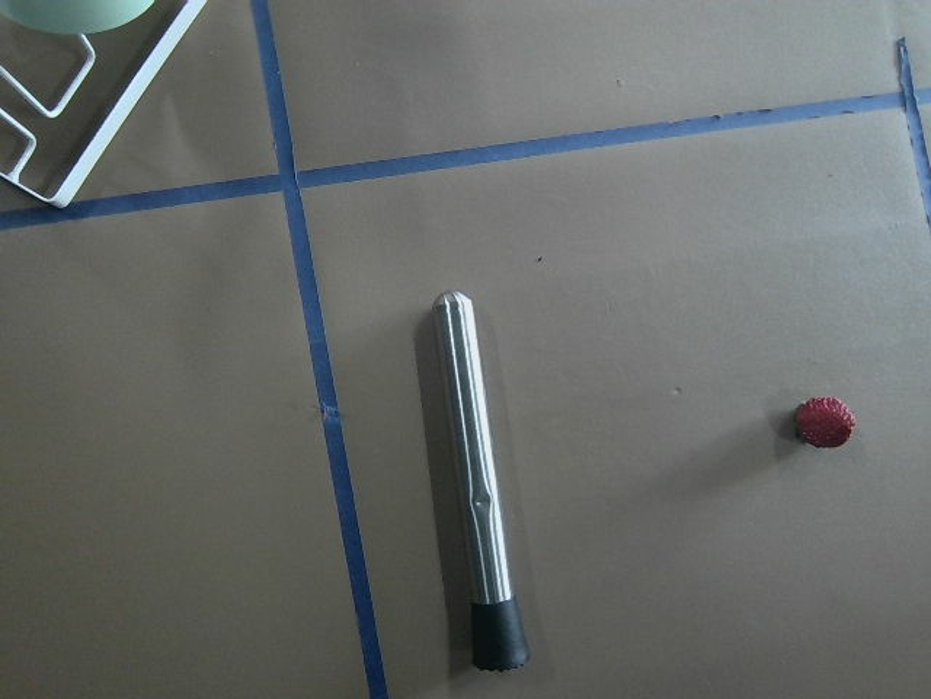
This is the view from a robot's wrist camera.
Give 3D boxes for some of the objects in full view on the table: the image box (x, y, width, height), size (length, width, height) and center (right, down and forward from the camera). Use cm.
- metal cocktail muddler: [433, 291, 97, 379], [20.6, 2.8, 2.2], [0.7, 7.0, 38.0] cm
- red raspberry: [796, 398, 59, 49], [2.8, 2.4, 2.9], [21.1, 4.3, 40.4] cm

